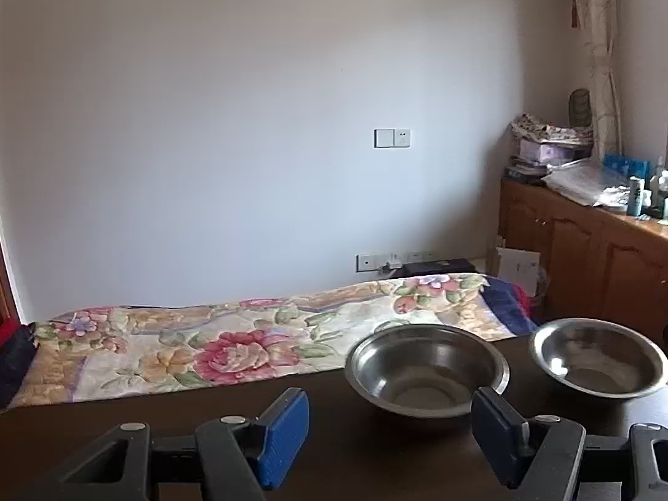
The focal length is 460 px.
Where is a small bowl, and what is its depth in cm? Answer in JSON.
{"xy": [598, 358], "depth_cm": 41.8}
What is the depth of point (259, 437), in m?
0.099
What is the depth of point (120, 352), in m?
1.023
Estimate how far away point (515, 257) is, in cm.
205.8
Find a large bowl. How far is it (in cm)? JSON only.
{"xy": [414, 369], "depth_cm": 40.8}
